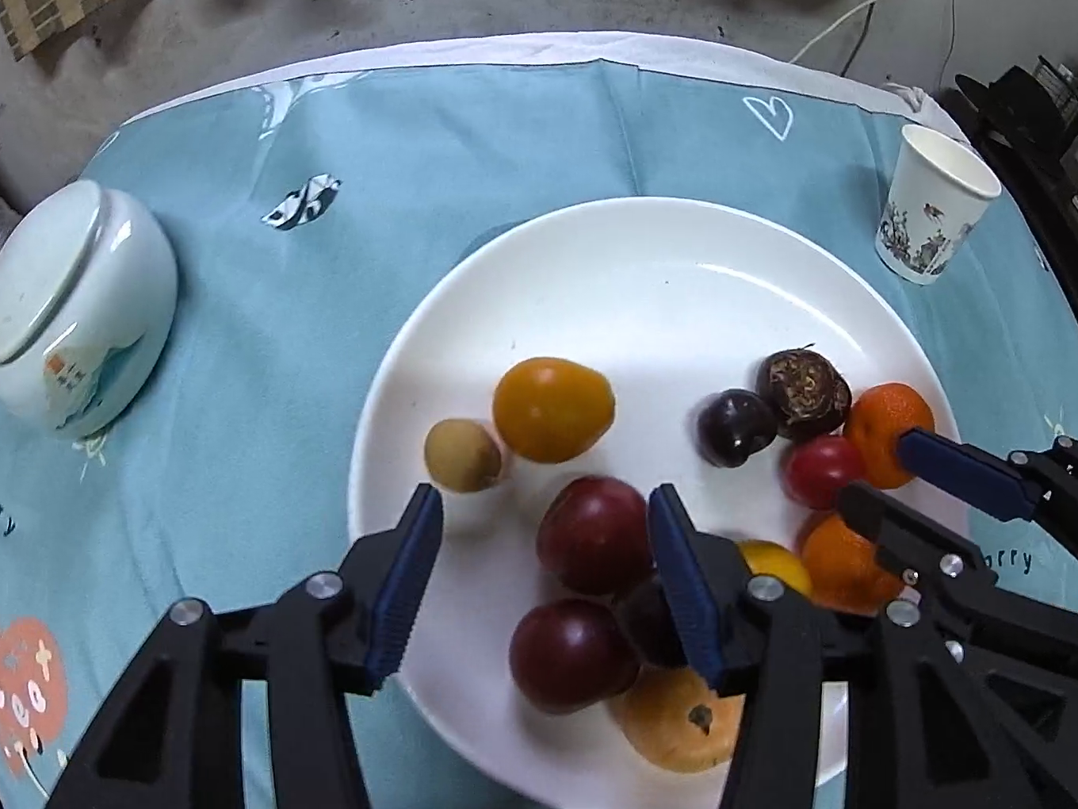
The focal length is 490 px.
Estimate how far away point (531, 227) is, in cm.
19.7
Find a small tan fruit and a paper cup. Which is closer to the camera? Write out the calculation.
Small tan fruit: pixel (463, 457), depth ≈ 15.7 cm
Paper cup: pixel (931, 214), depth ≈ 19.7 cm
Comparison: 15.7 < 19.7
Closer to the camera: small tan fruit
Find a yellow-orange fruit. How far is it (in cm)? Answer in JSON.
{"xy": [553, 409], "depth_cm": 15.7}
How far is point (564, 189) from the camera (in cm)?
24.6
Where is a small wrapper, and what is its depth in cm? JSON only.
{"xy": [302, 203], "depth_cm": 23.8}
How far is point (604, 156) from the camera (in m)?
0.257
